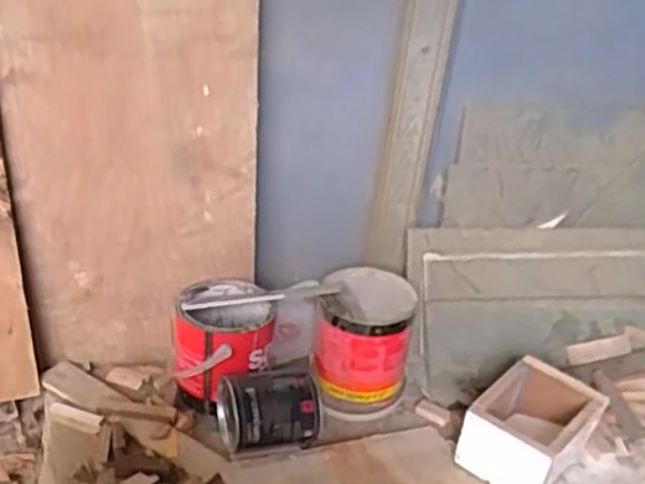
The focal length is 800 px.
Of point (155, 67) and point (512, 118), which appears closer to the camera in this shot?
point (155, 67)

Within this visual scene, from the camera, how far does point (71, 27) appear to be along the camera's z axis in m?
1.04

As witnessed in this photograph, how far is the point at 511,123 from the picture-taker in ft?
4.31

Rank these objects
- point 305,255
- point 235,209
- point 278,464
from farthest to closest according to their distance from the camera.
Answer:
point 305,255, point 235,209, point 278,464

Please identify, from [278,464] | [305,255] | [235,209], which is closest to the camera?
[278,464]

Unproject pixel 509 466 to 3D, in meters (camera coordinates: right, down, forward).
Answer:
(0.242, 0.296, 1.064)

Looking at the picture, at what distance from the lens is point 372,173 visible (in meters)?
1.33

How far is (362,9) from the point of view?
4.115ft

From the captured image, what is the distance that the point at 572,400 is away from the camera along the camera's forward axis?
1.11 m

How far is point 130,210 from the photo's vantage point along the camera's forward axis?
4.018 feet

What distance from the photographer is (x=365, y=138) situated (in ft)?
4.34

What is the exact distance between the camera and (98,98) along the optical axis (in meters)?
1.12

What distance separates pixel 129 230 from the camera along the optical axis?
1231 millimetres

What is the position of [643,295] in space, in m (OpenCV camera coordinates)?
(0.514, 0.092, 1.367)

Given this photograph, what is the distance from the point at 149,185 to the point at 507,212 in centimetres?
58.4

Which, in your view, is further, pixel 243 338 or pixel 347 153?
pixel 347 153

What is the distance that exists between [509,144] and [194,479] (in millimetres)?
716

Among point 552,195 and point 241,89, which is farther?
point 552,195

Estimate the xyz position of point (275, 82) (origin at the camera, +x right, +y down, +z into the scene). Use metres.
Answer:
(-0.078, -0.248, 1.279)

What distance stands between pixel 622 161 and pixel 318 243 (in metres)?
0.51

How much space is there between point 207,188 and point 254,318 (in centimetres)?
20.9

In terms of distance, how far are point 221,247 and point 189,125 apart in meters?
0.19

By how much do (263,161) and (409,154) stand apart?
0.765ft
